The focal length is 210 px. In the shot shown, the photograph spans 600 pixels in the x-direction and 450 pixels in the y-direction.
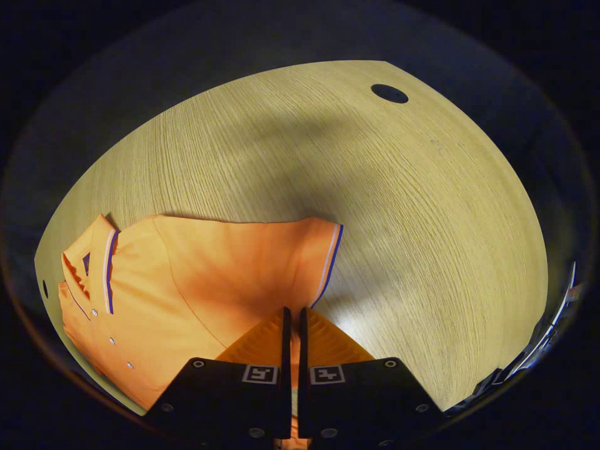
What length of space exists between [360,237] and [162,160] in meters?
0.225

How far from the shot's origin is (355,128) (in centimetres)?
18.3

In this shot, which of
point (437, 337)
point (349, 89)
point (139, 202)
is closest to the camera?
point (437, 337)

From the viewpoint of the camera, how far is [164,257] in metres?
0.148

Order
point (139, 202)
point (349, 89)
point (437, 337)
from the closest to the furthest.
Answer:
point (437, 337) < point (139, 202) < point (349, 89)

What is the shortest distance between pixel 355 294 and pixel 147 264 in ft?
0.606

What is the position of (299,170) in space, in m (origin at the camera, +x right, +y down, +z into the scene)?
(-0.001, -0.054, 0.168)

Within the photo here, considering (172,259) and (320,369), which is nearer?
(320,369)

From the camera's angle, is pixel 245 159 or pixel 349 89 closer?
pixel 245 159

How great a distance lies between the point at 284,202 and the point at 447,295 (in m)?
0.173

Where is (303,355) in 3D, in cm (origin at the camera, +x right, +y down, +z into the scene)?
(0.3, 7.5, 8.2)

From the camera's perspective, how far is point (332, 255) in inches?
5.78

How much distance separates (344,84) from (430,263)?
273mm

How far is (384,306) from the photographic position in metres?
0.135

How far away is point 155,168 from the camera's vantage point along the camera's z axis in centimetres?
17.5

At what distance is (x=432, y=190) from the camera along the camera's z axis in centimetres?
16.2

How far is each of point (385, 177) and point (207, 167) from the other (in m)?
0.166

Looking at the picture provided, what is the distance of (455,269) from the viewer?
0.457ft

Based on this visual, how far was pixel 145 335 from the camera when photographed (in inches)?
4.82

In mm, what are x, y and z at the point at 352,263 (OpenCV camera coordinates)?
(40, 32, 145)

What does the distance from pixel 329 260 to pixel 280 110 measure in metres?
0.187

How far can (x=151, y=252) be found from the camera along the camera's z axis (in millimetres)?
148

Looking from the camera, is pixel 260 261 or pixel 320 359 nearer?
pixel 320 359
